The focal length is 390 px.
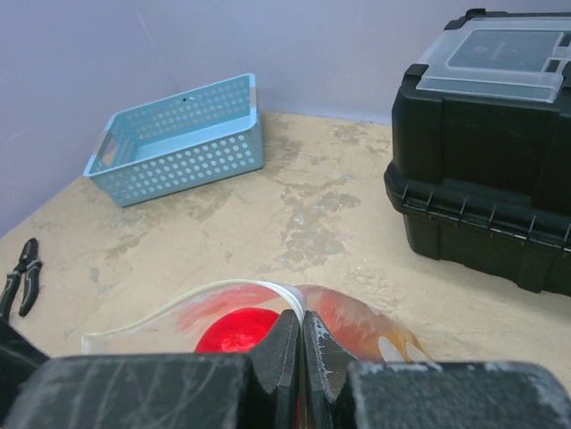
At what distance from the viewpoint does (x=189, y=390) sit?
0.106 feet

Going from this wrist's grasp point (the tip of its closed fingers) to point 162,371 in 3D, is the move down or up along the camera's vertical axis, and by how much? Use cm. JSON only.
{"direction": "up", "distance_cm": 2.4}

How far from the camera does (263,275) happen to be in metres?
0.50

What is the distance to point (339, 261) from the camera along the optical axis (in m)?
0.48

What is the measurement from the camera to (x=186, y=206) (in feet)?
2.12

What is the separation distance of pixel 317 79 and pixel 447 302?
18.39 inches

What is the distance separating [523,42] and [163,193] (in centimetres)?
55.8

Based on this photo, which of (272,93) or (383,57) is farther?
(272,93)

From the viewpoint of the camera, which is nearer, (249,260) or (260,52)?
(249,260)

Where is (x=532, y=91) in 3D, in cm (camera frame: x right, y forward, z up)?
(18.1, 27.2, 9.0)

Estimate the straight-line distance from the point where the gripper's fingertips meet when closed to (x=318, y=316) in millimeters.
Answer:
18

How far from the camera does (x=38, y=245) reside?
0.69 metres

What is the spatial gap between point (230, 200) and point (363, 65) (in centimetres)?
30.6

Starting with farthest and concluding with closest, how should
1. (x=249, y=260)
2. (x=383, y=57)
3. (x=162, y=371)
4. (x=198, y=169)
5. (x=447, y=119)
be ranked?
(x=198, y=169), (x=383, y=57), (x=249, y=260), (x=447, y=119), (x=162, y=371)

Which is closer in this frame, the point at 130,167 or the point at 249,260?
the point at 249,260

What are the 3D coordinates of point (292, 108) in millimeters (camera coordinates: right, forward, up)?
(14, 770, 209)

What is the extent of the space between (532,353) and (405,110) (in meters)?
0.25

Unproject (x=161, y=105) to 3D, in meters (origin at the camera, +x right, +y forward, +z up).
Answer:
(-0.242, 0.778, 0.213)

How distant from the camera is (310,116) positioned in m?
0.74

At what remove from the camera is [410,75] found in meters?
0.33

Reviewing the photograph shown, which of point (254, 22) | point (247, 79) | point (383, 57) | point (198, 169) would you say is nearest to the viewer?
point (383, 57)

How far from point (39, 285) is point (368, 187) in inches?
20.53

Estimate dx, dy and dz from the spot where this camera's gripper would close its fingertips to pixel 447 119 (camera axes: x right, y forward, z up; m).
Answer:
(0.124, 0.158, 0.114)

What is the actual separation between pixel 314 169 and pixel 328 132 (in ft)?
0.33

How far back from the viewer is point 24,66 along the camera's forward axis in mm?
725

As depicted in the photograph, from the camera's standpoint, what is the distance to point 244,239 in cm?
55.4

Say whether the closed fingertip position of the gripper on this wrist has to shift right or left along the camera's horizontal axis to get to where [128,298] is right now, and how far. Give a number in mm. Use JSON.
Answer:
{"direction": "left", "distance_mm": 221}
